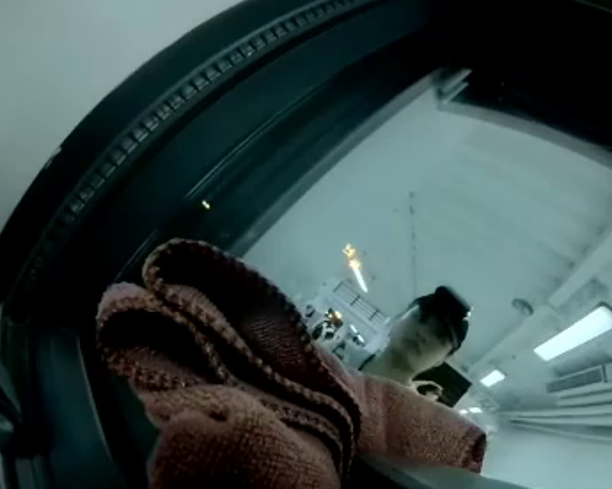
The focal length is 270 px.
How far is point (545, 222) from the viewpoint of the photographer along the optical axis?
1.45 meters

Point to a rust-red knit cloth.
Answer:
(236, 403)

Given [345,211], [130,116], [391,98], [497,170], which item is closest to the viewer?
[130,116]

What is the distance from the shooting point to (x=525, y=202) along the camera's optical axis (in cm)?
152.2

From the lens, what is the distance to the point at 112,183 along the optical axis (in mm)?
241

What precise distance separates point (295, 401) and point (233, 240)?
0.31 m

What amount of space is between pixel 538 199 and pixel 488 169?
1.293 ft

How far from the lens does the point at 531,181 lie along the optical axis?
1411 mm

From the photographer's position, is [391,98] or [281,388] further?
[391,98]

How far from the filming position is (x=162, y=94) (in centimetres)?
24.3

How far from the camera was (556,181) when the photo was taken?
124.9cm

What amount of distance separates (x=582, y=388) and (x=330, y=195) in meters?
3.13

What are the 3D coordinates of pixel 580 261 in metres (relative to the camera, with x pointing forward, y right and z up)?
(1.291, 1.819, 0.018)

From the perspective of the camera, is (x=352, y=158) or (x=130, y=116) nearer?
(x=130, y=116)

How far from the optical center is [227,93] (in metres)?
0.28

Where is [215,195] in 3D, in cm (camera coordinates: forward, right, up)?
(32.1, -10.6, 5.9)

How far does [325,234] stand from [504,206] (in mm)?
1855

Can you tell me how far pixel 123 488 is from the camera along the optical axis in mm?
140
